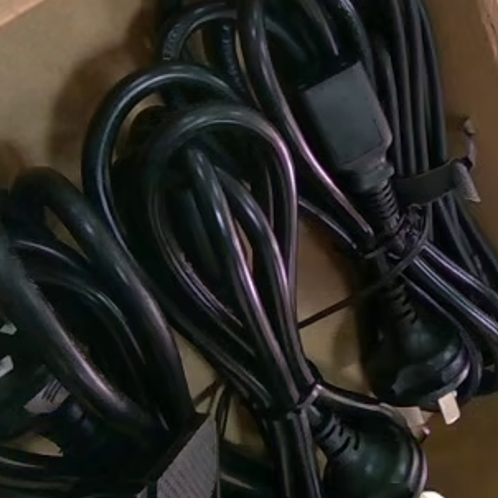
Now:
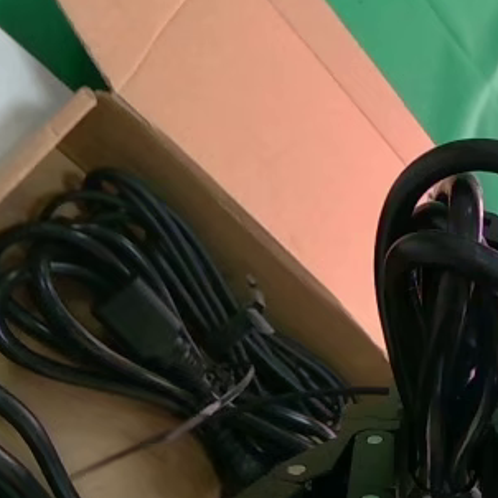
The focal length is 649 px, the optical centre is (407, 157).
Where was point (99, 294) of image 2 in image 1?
[301, 76]
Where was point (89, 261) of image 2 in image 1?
[304, 27]
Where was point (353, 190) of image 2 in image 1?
out of view
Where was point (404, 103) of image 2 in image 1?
out of view
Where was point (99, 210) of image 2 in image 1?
out of view
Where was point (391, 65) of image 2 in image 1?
out of view
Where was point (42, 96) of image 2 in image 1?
out of view
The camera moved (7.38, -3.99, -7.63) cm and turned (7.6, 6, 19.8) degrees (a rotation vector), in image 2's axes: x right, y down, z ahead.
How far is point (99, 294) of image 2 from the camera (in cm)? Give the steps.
Match in image 1: (301, 76)
Lens distortion: small
Without the rotation = (301, 76) rotated by (-7.6, -6, -19.8) degrees = (225, 213)
Parallax in x = 225 - 99 = 126 px
Pixels from centre = 225 - 407 = -182 px
Depth = (focal length * move right - pixels from centre * move ahead) / parallax = (649 * 7.38 - (-182) * (-7.63)) / 126 = (4789.62 - 1388.66) / 126 = 3400.96 / 126 = 27.0 cm
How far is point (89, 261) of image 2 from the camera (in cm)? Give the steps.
Match in image 1: (304, 27)
Lens distortion: small
Without the rotation = (304, 27) rotated by (-7.6, -6, -19.8) degrees = (212, 165)
Parallax in x = 212 - 89 = 123 px
Pixels from centre = 212 - 407 = -195 px
Depth = (focal length * move right - pixels from centre * move ahead) / parallax = (649 * 7.38 - (-195) * (-7.63)) / 123 = (4789.62 - 1487.85) / 123 = 3301.77 / 123 = 26.8 cm
